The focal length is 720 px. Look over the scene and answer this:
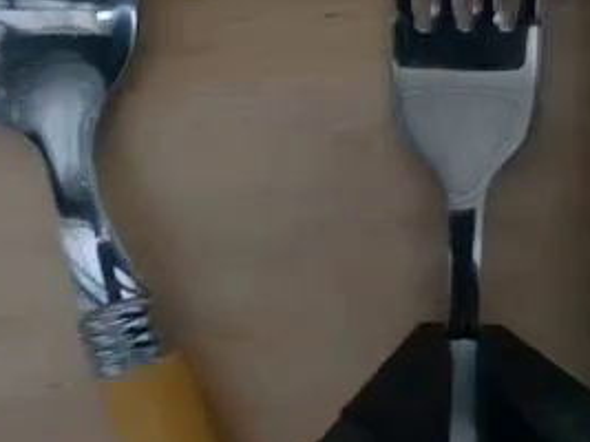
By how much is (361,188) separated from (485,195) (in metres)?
0.019

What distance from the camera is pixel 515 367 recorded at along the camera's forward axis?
0.084 meters

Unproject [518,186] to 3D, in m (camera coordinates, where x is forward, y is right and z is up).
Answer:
(0.104, 0.033, 0.005)

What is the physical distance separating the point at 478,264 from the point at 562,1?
0.040 metres

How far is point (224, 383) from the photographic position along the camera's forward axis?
4.60 inches

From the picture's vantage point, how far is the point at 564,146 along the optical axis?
101 millimetres

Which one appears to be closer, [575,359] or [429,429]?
[429,429]

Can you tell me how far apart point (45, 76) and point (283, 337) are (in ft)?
0.170

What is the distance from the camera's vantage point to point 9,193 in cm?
11.6

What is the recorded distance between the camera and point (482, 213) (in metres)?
0.104

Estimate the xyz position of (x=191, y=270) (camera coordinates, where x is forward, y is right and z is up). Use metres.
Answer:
(0.115, -0.016, -0.008)

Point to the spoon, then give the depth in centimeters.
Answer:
[23,36], 10.8 centimeters

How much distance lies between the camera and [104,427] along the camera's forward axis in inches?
4.69

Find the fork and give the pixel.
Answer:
(462,80)

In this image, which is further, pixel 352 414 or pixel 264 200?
pixel 264 200

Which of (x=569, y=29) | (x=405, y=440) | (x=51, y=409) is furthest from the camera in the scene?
(x=51, y=409)

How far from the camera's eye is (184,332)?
0.117 metres

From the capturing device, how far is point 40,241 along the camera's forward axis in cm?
11.6

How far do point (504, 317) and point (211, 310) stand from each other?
0.046 m
